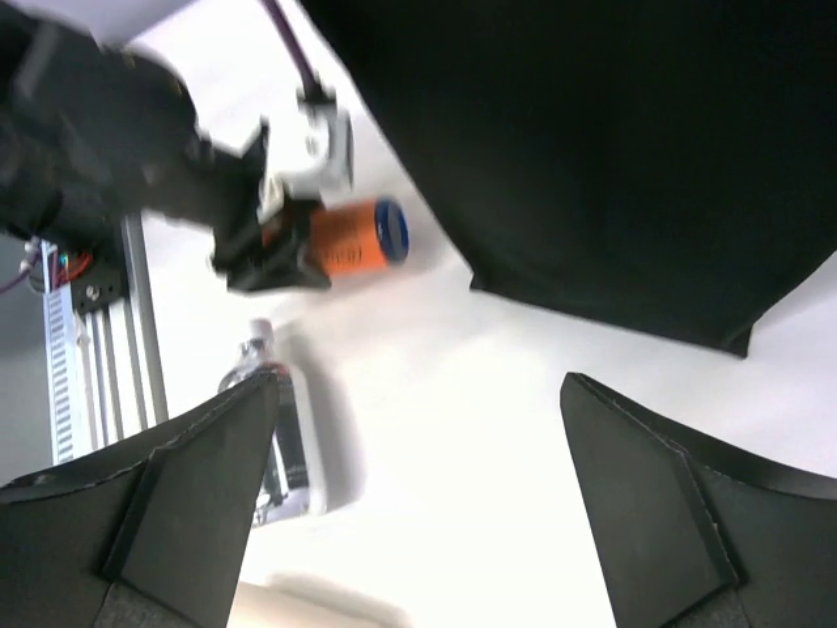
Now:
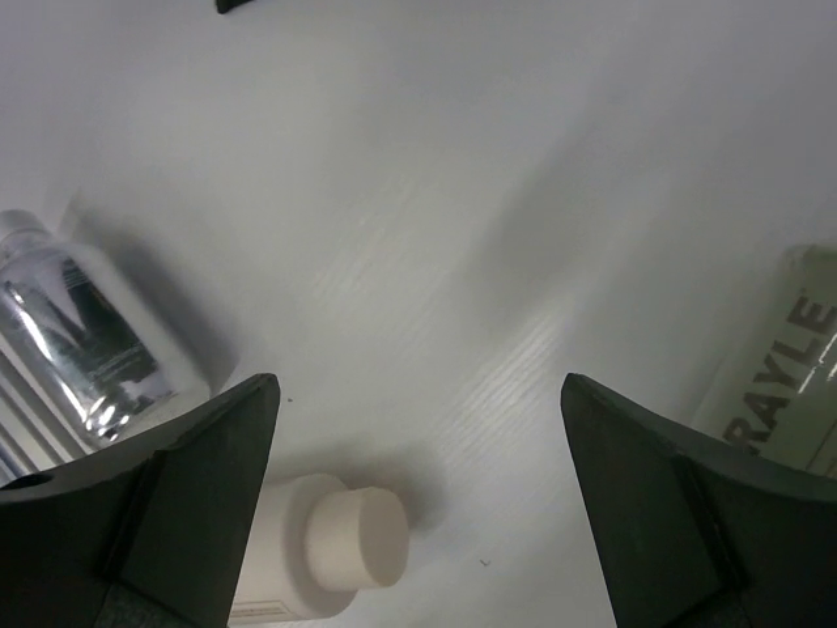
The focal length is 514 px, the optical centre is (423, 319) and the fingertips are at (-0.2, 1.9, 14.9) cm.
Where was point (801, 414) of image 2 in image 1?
out of view
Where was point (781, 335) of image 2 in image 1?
out of view
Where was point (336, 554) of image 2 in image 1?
out of view
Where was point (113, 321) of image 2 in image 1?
[296, 439]
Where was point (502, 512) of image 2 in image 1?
out of view
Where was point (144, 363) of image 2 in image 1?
[303, 480]
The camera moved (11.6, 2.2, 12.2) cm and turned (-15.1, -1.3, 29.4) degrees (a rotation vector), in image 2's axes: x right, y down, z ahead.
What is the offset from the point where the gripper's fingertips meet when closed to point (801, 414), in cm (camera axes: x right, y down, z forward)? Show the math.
Same point in image 1: out of view, so can't triangulate
Depth by eye ≈ 15.5 cm
Right of the camera ≈ 11.6 cm
Down from the camera ≈ 2.9 cm
Offset = (right, down, depth) − fingertips = (11.6, 2.9, 15.5) − (-0.2, 1.9, 14.9) = (11.8, 1.0, 0.6) cm
Would closing now pinch that exact spot? no
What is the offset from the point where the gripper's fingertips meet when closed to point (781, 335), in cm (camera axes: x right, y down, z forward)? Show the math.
Same point in image 1: out of view, so can't triangulate
Depth by eye ≈ 16.2 cm
Right of the camera = (x − centre x) × depth ÷ focal length = (781 − 423) × 16.2 ÷ 514 = 11.3 cm
Down from the camera = (y − centre y) × depth ÷ focal length = (335 − 319) × 16.2 ÷ 514 = 0.5 cm
Offset = (right, down, depth) − fingertips = (11.3, 0.5, 16.2) − (-0.2, 1.9, 14.9) = (11.5, -1.4, 1.3) cm
Would closing now pinch that exact spot? no
